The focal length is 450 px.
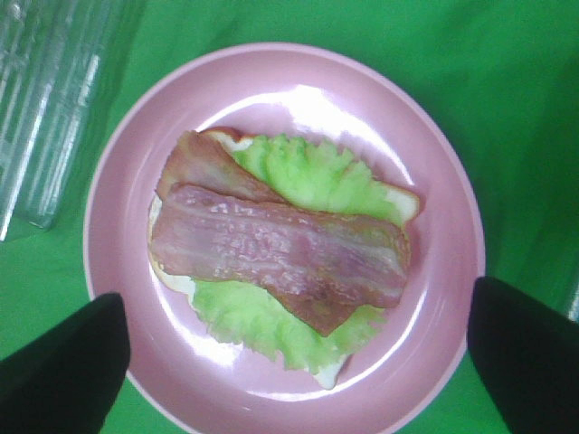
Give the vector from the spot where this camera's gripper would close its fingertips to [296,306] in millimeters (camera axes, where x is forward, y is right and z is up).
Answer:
(100, 3, -20)

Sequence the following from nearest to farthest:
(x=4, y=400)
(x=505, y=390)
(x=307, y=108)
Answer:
1. (x=4, y=400)
2. (x=505, y=390)
3. (x=307, y=108)

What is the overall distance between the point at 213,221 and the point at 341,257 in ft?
0.217

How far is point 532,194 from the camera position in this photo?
0.731 feet

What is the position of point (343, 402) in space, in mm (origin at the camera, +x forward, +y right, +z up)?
(237, 28, -105)

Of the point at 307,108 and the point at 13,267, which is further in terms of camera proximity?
the point at 13,267

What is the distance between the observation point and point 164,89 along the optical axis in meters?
0.232

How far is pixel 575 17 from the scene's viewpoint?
0.217 meters

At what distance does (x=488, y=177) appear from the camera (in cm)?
22.8

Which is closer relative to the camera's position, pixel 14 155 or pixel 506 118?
pixel 506 118

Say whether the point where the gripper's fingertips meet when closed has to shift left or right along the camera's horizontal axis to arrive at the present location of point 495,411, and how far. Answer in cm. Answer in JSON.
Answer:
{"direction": "right", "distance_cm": 4.6}

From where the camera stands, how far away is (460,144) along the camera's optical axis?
0.757 feet

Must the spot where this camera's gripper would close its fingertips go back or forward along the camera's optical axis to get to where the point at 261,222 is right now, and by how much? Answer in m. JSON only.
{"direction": "forward", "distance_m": 0.102}

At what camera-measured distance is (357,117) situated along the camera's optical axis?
23.2cm

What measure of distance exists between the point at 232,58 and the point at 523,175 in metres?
0.154

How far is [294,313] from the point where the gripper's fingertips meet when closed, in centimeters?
10.3

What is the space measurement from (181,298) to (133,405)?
0.080m

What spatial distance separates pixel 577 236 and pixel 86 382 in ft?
0.717

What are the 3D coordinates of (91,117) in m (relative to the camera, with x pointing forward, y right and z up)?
(0.276, -0.120, 0.050)

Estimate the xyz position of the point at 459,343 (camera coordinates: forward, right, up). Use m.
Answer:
(0.119, 0.044, -0.037)

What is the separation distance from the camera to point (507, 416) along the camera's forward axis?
0.100 m

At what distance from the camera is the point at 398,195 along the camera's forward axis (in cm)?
21.7

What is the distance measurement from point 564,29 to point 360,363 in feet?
0.635

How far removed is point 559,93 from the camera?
21.9 centimetres

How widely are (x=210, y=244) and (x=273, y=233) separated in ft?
0.109

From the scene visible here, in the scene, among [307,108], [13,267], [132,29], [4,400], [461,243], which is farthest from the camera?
[13,267]

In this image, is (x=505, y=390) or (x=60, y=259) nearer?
(x=505, y=390)
